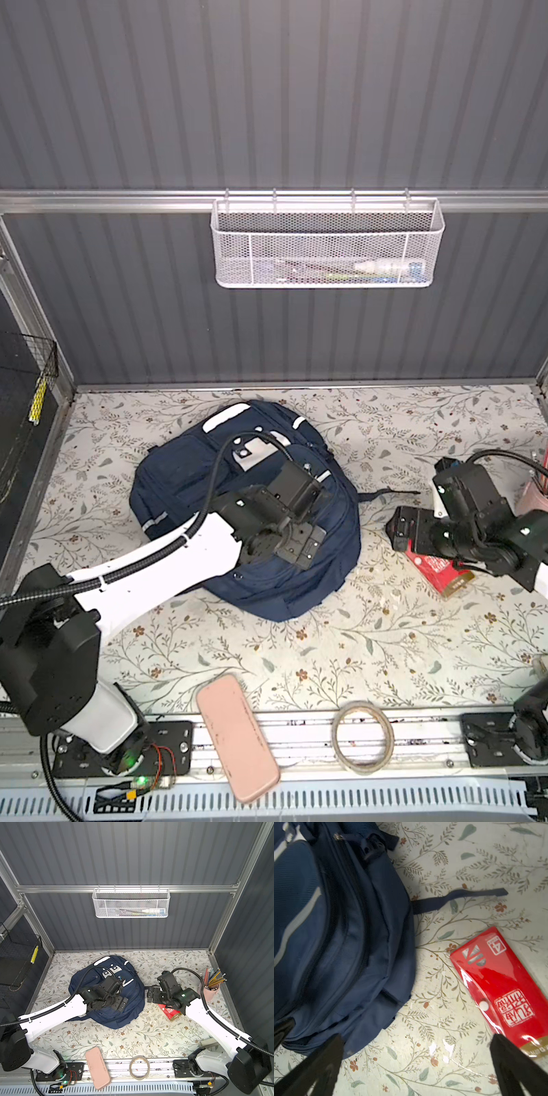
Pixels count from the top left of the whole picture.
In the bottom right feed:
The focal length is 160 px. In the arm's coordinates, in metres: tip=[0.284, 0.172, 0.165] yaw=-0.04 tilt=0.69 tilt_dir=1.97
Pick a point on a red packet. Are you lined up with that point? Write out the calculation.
Red packet: at (512, 987)
Where the gripper would land if lowered vertically: (450, 1003)
Gap right in the image ≈ 0.084 m
Gap up in the image ≈ 0.025 m
Image right, in the arm's axes = (cos(yaw), sin(yaw)) = (cos(-0.04), sin(-0.04)) = (0.999, -0.040)
Image up, in the arm's axes = (-sin(yaw), cos(yaw)) = (0.040, 0.999)
Move = gap right × image right + gap up × image up = 0.084 × (0.999, -0.040) + 0.025 × (0.040, 0.999) = (0.085, 0.022) m
Target = tip + move = (0.284, 0.172) + (0.085, 0.022) = (0.369, 0.194) m
Length of the move = √(0.085² + 0.022²) = 0.088 m
Lined up (within 0.02 m)? 0.088 ≥ 0.02, so no
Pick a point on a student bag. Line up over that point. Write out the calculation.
Student bag: at (301, 927)
Where the gripper would land if lowered vertically: (450, 1003)
Gap right in the image ≈ -0.144 m
Gap up in the image ≈ 0.089 m
Image right, in the arm's axes = (cos(yaw), sin(yaw)) = (cos(-0.04), sin(-0.04)) = (0.999, -0.040)
Image up, in the arm's axes = (-sin(yaw), cos(yaw)) = (0.040, 0.999)
Move = gap right × image right + gap up × image up = -0.144 × (0.999, -0.040) + 0.089 × (0.040, 0.999) = (-0.140, 0.095) m
Target = tip + move = (0.284, 0.172) + (-0.140, 0.095) = (0.144, 0.267) m
Length of the move = √((-0.140)² + 0.095²) = 0.169 m
Lined up before moving (within 0.02 m)? 0.169 ≥ 0.02, so no
